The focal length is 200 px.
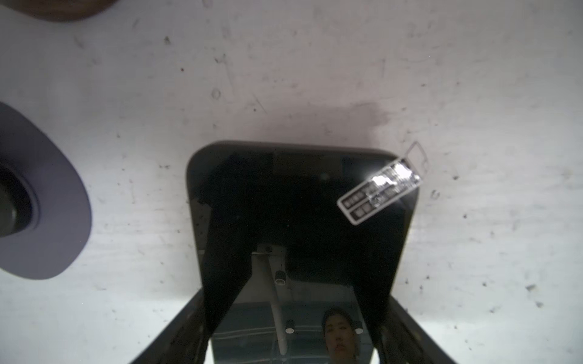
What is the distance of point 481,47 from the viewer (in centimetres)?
6.9

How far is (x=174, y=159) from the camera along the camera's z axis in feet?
0.288

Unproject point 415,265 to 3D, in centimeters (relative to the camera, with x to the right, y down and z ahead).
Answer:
(5.5, 3.6, 9.0)

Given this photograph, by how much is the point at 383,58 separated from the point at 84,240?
154mm

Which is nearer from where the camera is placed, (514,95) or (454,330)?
(514,95)

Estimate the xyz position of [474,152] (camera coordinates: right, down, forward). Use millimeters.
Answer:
(69, -9, 77)

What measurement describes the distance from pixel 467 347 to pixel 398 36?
13.5cm

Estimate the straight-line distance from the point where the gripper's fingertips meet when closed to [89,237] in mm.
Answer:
102

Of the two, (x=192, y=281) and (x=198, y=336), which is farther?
(x=192, y=281)

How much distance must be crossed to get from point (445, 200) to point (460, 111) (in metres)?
0.032

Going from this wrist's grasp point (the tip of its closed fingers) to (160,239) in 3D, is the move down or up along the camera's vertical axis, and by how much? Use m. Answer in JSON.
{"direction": "up", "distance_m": 0.023}

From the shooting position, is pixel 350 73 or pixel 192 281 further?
pixel 192 281

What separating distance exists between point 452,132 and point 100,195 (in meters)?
0.152

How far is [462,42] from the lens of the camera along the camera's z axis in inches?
2.70

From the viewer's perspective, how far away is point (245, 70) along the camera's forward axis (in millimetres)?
77

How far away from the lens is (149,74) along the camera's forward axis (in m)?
0.080

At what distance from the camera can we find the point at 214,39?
0.075 meters

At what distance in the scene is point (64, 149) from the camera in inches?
3.58

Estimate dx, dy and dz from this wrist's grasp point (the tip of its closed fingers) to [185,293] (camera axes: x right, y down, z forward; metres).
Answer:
(-0.053, 0.005, 0.011)

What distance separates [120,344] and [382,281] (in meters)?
0.150

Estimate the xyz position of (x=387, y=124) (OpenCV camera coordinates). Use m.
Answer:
(0.037, -0.019, 0.077)

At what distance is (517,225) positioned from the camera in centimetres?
8.2

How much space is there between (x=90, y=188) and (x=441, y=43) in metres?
0.153

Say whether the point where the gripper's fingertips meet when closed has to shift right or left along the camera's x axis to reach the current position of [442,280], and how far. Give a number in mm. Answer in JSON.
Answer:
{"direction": "right", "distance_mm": 68}

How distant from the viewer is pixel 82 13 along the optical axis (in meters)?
0.075
